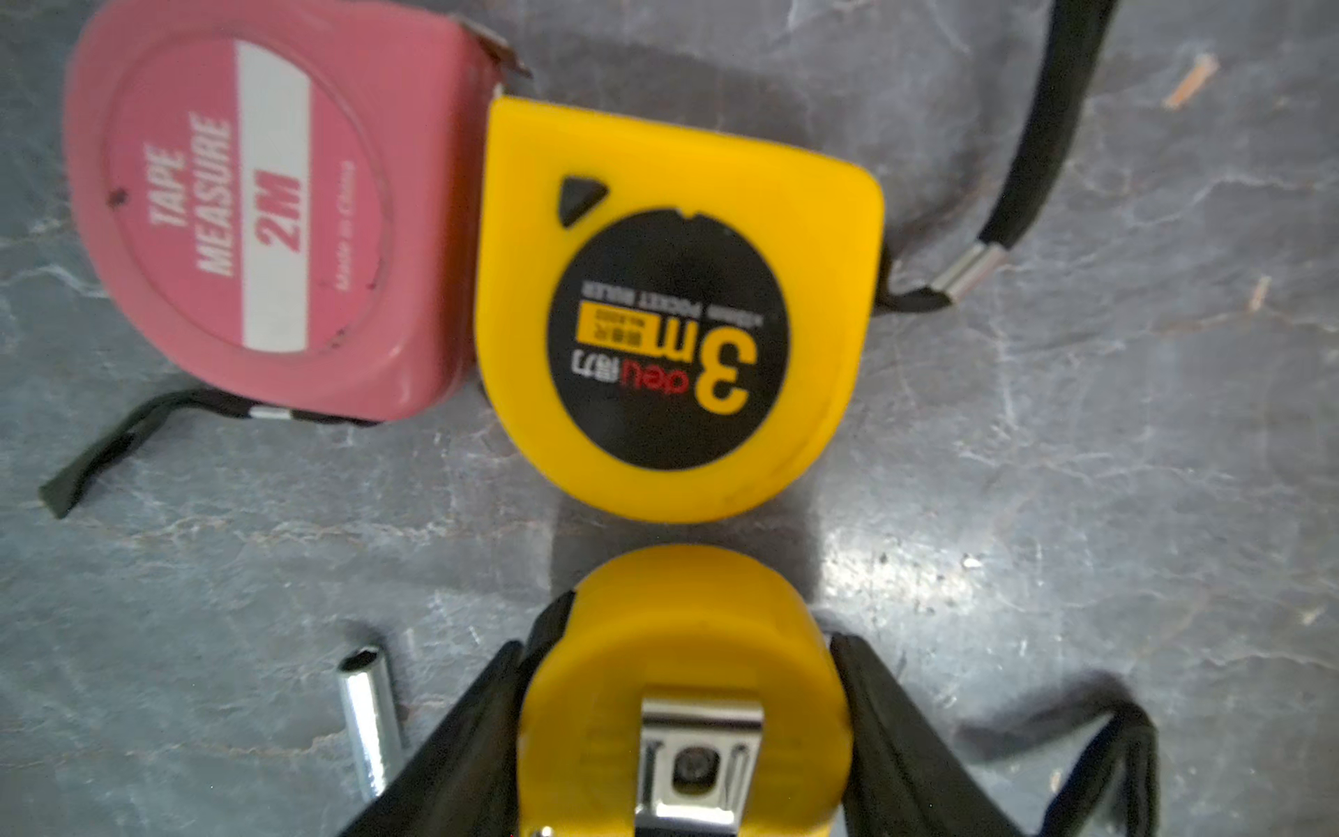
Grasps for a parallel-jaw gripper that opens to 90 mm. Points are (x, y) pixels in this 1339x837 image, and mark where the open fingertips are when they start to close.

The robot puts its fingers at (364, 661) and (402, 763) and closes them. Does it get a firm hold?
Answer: No

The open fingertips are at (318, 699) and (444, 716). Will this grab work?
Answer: Yes

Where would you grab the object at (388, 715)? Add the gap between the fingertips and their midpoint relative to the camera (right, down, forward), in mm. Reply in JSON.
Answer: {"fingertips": [[323, 706], [441, 704]], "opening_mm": 30, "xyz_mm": [-74, 70, 117]}

